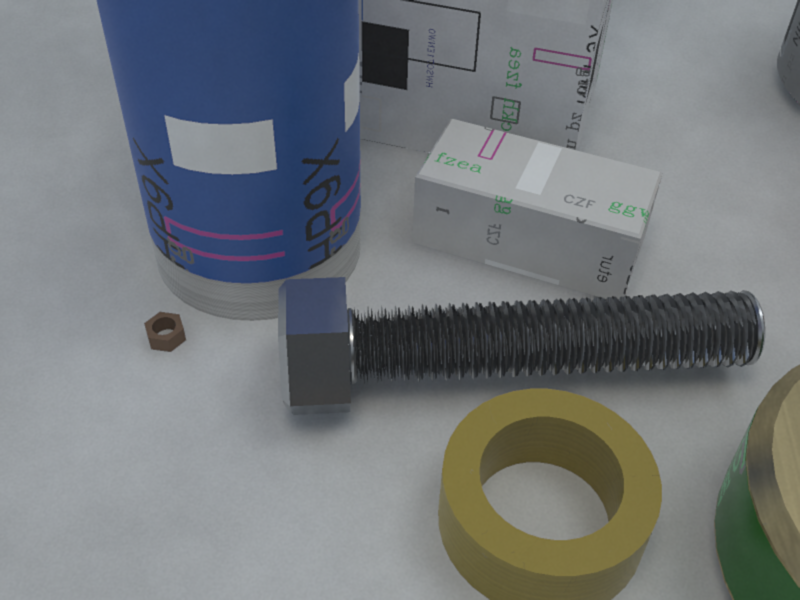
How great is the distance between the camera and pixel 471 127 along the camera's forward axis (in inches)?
11.32

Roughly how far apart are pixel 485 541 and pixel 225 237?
0.101 meters

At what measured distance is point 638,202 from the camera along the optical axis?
26.6cm

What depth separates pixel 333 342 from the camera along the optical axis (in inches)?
8.91

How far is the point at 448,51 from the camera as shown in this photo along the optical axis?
0.956ft

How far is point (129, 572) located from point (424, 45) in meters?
0.171

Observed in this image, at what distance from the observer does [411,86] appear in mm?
304

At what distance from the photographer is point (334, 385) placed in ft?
0.753

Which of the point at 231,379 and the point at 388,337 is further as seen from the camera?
the point at 231,379

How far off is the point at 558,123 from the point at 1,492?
0.616 feet

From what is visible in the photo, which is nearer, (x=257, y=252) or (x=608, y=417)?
(x=608, y=417)

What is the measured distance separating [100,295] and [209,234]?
0.049 meters

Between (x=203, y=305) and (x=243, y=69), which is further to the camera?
(x=203, y=305)

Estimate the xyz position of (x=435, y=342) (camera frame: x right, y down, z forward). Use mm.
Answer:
(9, 10, 239)

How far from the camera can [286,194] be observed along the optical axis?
240mm

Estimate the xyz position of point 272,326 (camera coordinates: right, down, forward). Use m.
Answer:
(-0.035, 0.007, 0.268)

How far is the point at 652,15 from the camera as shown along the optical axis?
1.263ft
